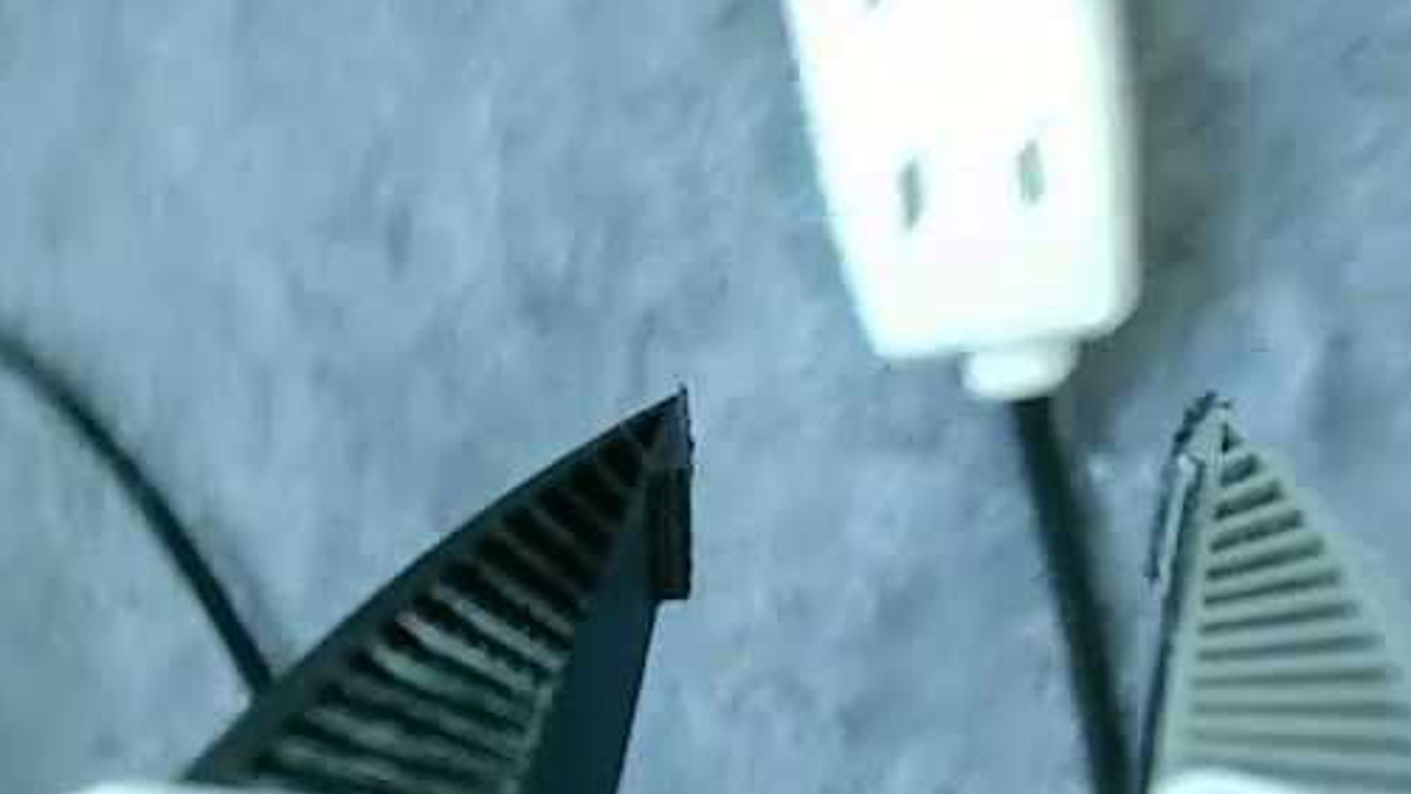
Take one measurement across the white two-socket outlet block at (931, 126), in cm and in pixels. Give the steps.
True size ≈ 3.2 cm
Edges: (817, 151), (1128, 85)
Size in pixels = √((1128 - 817)² + (151 - 85)²) = 318 px
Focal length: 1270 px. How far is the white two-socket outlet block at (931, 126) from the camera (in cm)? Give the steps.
Distance = focal length · true size / size in pixels = 1270 · 3.2 / 318 = 12.8 cm
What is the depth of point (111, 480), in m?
0.211
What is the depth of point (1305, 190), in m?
0.134
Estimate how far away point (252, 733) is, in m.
0.083
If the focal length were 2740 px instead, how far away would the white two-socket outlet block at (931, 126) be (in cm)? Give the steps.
Distance = focal length · true size / size in pixels = 2740 · 3.2 / 318 = 27.6 cm
